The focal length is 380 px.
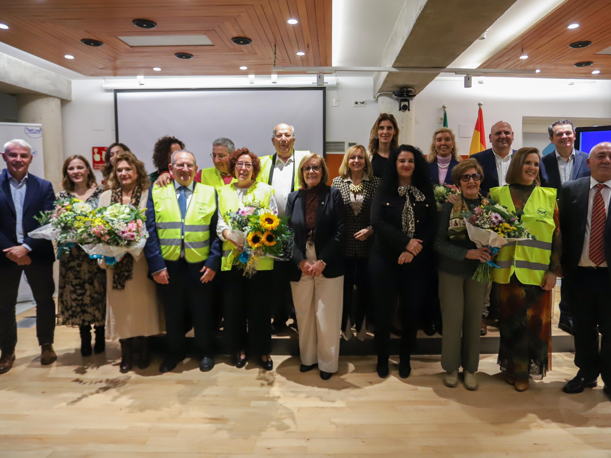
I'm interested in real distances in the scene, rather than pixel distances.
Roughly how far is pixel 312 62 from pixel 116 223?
407 cm

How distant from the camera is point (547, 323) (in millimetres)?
2707

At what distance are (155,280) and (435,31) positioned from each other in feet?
12.3

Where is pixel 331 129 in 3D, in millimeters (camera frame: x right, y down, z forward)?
(481, -1791, 6913)

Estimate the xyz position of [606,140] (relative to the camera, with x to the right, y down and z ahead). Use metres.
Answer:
(4.07, -1.20, 5.05)

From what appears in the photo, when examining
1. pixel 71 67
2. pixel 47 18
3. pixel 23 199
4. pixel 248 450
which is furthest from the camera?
pixel 71 67

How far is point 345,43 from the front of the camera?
19.0 feet

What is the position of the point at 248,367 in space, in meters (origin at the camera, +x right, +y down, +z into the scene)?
(-0.47, 1.16, 3.22)

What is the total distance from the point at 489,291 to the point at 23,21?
18.2ft

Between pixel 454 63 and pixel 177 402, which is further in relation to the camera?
pixel 454 63

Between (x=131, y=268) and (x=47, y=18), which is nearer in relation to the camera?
(x=131, y=268)

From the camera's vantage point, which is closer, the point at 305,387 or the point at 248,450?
the point at 248,450

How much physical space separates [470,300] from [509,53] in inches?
165

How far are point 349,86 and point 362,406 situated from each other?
5.68 meters

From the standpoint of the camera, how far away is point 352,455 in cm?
213

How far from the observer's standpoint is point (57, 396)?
285cm

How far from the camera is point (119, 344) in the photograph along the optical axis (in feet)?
12.5

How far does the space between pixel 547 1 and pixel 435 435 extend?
4827mm

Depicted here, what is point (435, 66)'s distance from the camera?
5273 millimetres

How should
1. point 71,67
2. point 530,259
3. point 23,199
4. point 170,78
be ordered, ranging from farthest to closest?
point 170,78
point 71,67
point 23,199
point 530,259

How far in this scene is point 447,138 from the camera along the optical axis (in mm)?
3412

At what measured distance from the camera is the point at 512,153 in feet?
11.4

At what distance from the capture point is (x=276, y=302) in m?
3.58
